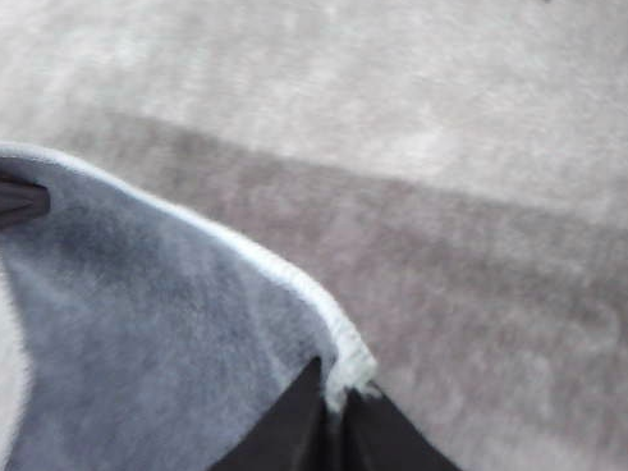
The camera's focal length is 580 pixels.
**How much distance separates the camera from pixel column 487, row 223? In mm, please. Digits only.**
173

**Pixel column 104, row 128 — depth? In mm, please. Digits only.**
305

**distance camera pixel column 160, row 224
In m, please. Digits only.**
0.200

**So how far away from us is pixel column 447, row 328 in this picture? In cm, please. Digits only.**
17.4

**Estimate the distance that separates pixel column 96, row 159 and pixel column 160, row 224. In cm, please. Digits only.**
12.5

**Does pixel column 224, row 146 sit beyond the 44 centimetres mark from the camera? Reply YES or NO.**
NO

